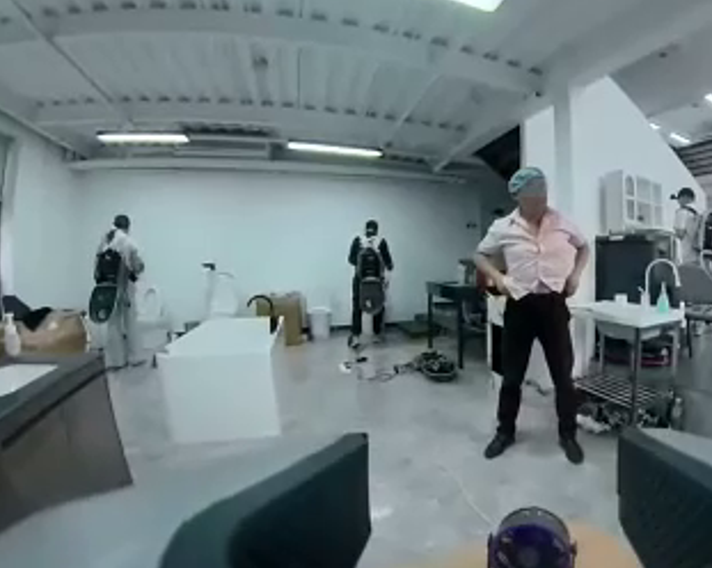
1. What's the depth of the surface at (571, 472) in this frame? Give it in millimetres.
Roughly 1438 mm.
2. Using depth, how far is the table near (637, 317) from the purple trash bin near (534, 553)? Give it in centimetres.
Roughly 164.0 cm.
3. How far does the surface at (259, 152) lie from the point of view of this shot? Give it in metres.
Roughly 5.112 m.
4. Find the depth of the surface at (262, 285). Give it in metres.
Roughly 5.643 m.
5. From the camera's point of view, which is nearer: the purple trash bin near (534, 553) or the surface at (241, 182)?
The purple trash bin near (534, 553).
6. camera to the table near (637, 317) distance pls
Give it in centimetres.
Roughly 149.7 cm.
